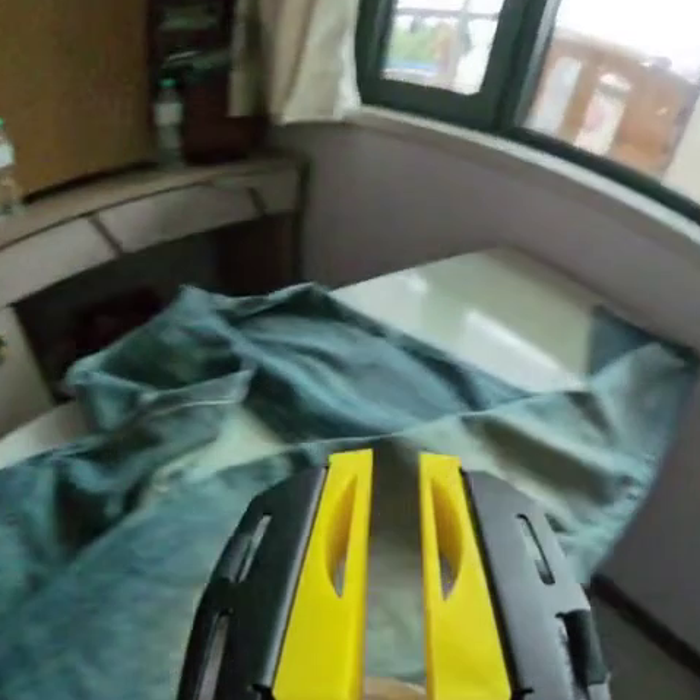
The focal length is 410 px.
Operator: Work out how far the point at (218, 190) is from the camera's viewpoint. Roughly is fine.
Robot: 110cm from the camera.
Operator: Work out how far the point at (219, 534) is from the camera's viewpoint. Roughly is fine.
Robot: 26cm from the camera.
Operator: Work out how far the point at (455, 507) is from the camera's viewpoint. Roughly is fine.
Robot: 9cm from the camera.
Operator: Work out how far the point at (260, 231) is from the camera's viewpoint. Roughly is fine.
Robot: 140cm from the camera.
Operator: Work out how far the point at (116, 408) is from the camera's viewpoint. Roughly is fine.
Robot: 36cm from the camera.
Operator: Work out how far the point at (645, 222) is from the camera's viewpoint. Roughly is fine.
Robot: 64cm from the camera.
